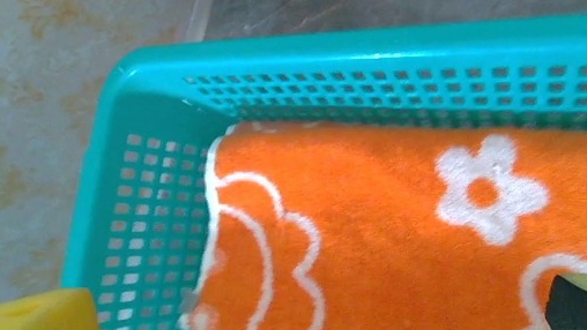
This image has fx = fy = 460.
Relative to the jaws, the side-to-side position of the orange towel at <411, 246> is 46 millimetres right.
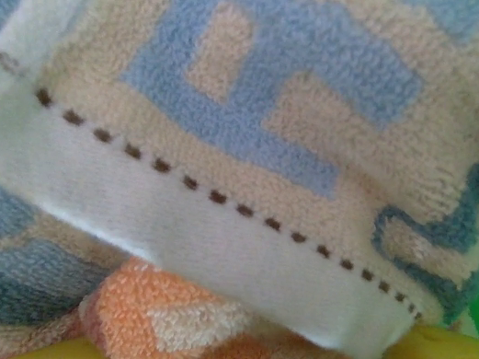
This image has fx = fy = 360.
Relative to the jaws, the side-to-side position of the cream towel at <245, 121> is 4 millimetres left.
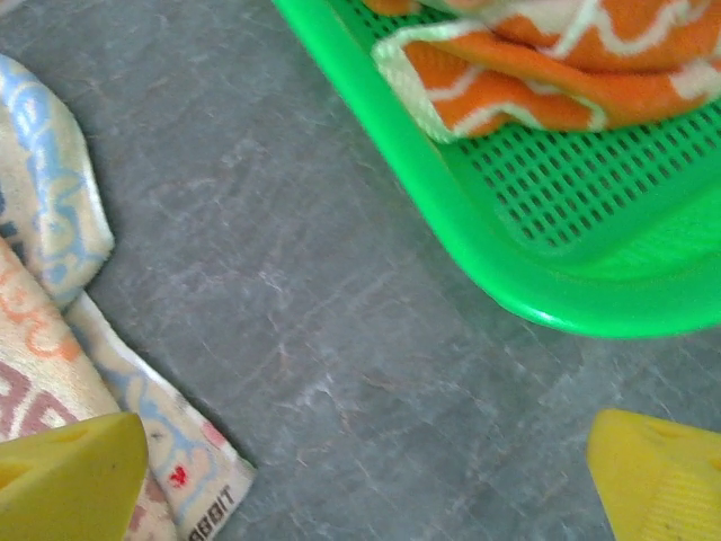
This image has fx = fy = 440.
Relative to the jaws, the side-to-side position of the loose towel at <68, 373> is 166 millimetres left.
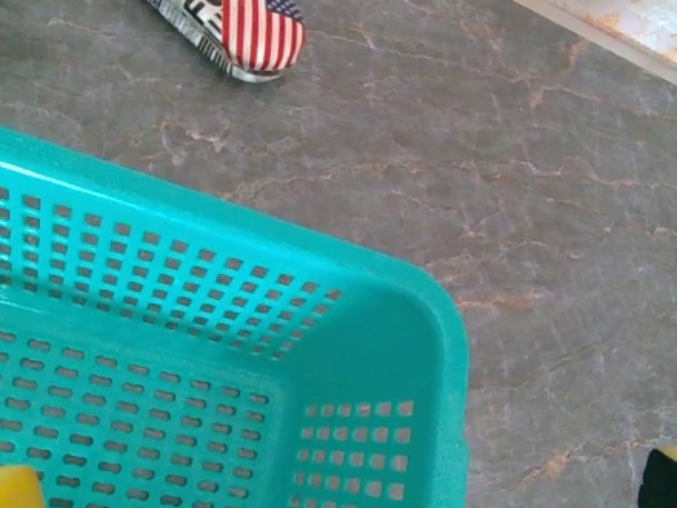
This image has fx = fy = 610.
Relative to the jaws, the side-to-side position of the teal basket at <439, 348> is 38 millimetres right.
